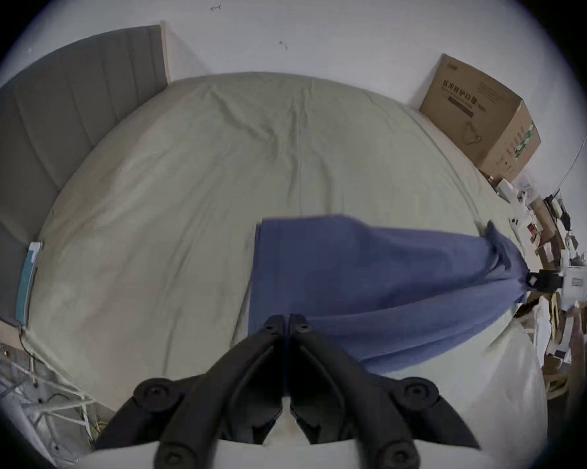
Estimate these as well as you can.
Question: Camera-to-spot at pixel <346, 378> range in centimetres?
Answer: 5.1

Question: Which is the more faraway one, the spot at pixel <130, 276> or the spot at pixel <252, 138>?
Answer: spot at pixel <252, 138>

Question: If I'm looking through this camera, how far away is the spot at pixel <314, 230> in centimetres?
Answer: 19.4

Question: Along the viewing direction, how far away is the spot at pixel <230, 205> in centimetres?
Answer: 20.9

